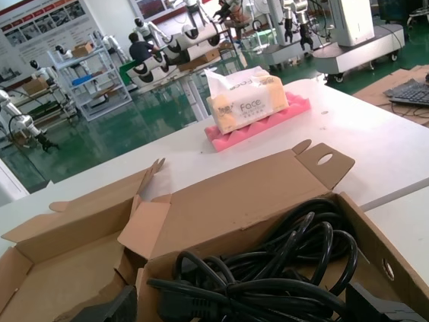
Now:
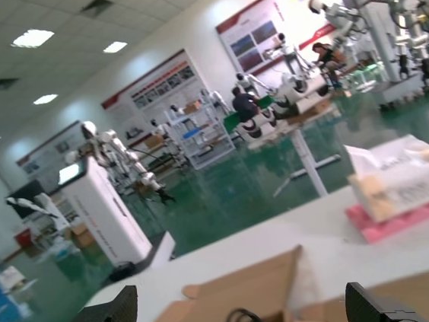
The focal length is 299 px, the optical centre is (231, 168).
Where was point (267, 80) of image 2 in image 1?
[168, 30]
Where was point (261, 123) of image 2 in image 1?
[152, 67]
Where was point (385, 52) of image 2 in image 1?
[276, 15]
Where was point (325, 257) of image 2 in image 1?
[183, 165]
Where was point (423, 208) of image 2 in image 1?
[258, 122]
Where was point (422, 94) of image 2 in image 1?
[303, 59]
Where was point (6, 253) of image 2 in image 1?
out of view
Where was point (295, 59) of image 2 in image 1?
[198, 12]
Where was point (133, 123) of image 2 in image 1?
[6, 63]
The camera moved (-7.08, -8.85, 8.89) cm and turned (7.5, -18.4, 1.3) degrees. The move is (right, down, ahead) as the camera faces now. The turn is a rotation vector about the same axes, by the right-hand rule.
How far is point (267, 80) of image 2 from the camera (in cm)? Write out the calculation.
Match in image 1: (168, 30)
Lens distortion: small
Without the rotation = (168, 30) rotated by (-7.5, 18.4, -1.3) degrees = (263, 77)
Disparity in x = 263 − 267 = -4 px, too small to triangulate
Depth ≈ 638.6 cm
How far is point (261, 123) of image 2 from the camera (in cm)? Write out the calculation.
Match in image 1: (152, 67)
Lens distortion: small
Without the rotation = (152, 67) rotated by (-7.5, 18.4, -1.3) degrees = (249, 112)
Disparity in x = 249 − 261 = -12 px
Pixels from centre = 249 − 231 = 18 px
Depth = (focal length × move right − pixels from centre × move ahead) ÷ disparity = (299 × (-7.08) − 18 × 8.89) ÷ (-12) = (-2116.92 − 160.02) ÷ (-12) = -2276.94 ÷ (-12) = 189.7 cm
